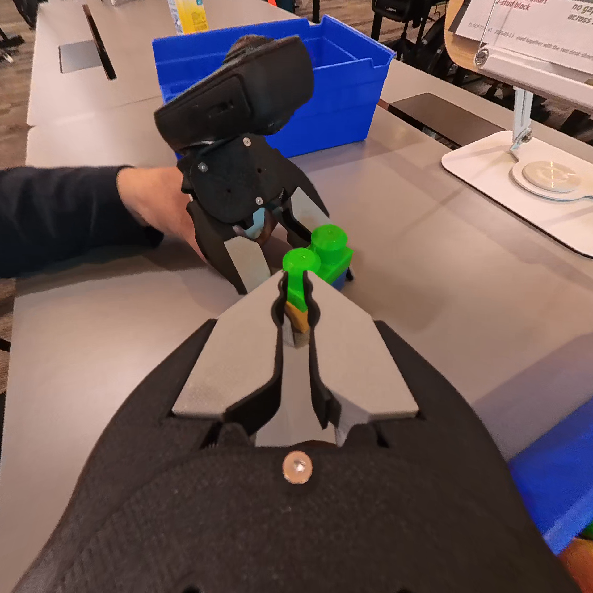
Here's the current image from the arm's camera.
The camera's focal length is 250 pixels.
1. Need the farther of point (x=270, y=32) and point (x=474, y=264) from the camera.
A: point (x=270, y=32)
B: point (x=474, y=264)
A
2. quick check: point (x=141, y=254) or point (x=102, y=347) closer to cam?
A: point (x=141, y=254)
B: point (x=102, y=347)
B
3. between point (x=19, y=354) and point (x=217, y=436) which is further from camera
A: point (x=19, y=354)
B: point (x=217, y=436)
A
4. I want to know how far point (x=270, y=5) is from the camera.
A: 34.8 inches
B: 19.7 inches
A
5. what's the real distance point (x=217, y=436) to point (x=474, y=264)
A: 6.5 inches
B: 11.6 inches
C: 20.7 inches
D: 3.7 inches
B
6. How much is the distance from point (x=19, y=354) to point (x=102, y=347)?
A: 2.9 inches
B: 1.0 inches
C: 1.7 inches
A
